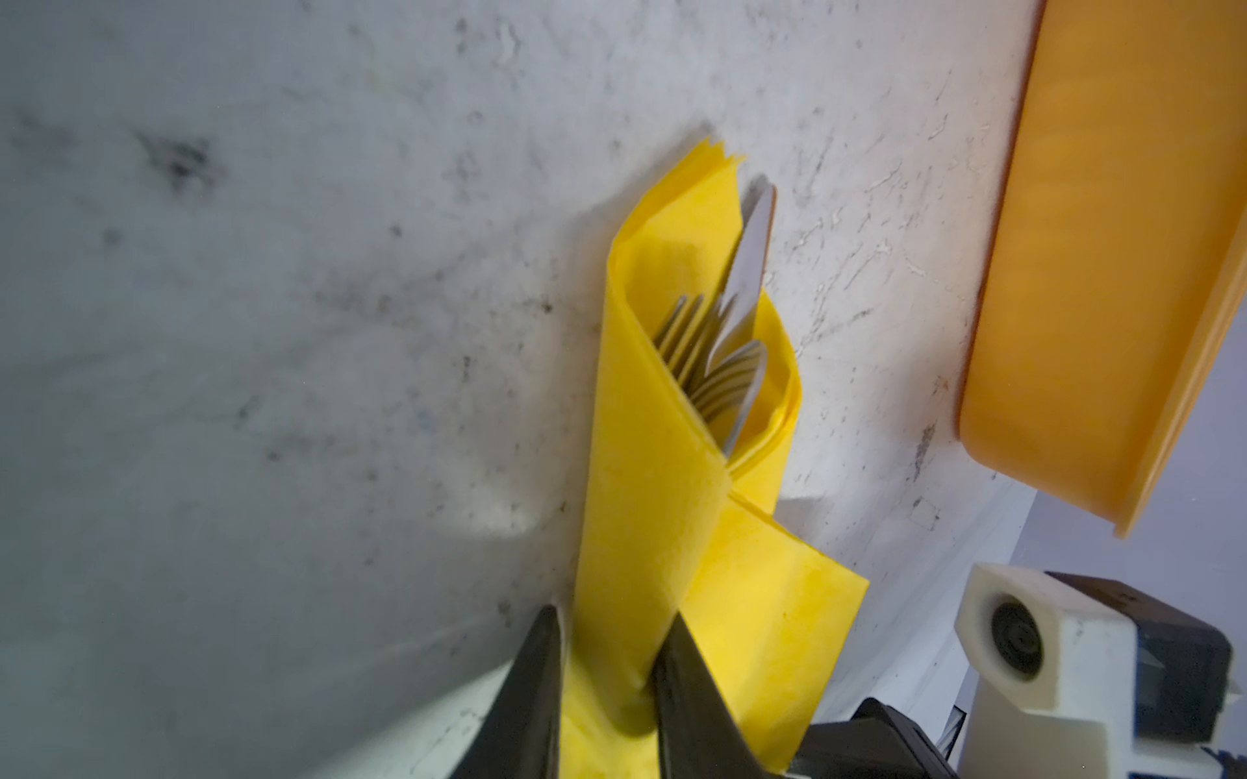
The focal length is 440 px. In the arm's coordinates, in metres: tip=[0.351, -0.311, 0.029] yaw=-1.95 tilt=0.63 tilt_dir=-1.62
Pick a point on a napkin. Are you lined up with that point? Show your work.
Napkin: at (686, 547)
Spot straight below the gripper: (608, 637)
Gap right in the image ≈ 0.006 m
Gap up in the image ≈ 0.028 m
Image right, in the arm's axes = (cos(yaw), sin(yaw)) = (cos(-1.95), sin(-1.95)) = (-0.370, -0.929)
Image up, in the arm's axes = (-sin(yaw), cos(yaw)) = (0.929, -0.370)
Move = gap right * image right + gap up * image up = 0.006 * (-0.370, -0.929) + 0.028 * (0.929, -0.370) = (0.024, -0.016) m
Target = tip + move = (0.351, -0.311) + (0.024, -0.016) = (0.375, -0.327) m
Distance to move = sqrt(0.024^2 + (-0.016)^2) = 0.029 m
Lined up (within 0.02 m)? 0.029 >= 0.02, so no
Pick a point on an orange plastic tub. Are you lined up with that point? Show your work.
Orange plastic tub: at (1119, 255)
Spot straight below the gripper: (608, 637)
Gap right in the image ≈ 0.192 m
Gap up in the image ≈ 0.073 m
Image right, in the arm's axes = (cos(yaw), sin(yaw)) = (cos(-1.95), sin(-1.95)) = (-0.370, -0.929)
Image up, in the arm's axes = (-sin(yaw), cos(yaw)) = (0.929, -0.370)
Move = gap right * image right + gap up * image up = 0.192 * (-0.370, -0.929) + 0.073 * (0.929, -0.370) = (-0.003, -0.205) m
Target = tip + move = (0.351, -0.311) + (-0.003, -0.205) = (0.348, -0.516) m
Distance to move = sqrt((-0.003)^2 + (-0.205)^2) = 0.205 m
Lined up (within 0.02 m)? 0.205 >= 0.02, so no
